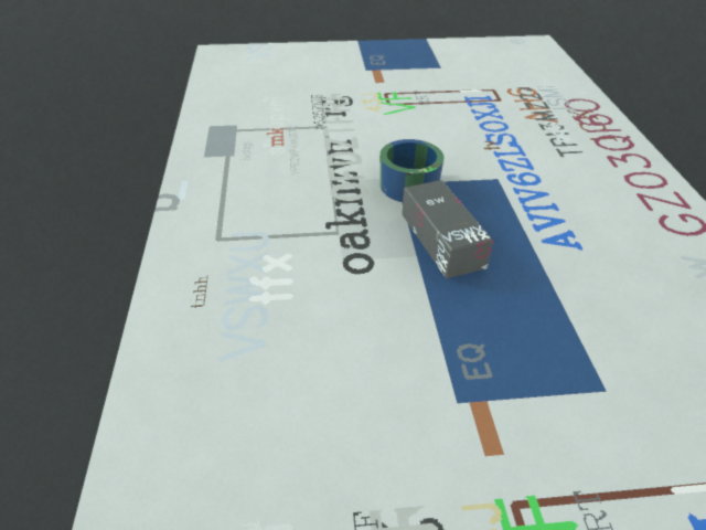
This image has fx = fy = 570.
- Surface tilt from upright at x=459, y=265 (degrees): 0 degrees
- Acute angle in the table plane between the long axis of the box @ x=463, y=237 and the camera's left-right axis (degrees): 70 degrees
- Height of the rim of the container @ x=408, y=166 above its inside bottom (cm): 1.7 centimeters
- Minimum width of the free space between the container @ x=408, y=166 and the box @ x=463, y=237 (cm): 0.8 centimeters
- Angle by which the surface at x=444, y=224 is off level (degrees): 0 degrees
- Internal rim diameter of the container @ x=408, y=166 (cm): 3.1 centimeters
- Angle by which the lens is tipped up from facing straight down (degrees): 48 degrees
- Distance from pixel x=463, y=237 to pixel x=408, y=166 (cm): 9.6 centimeters
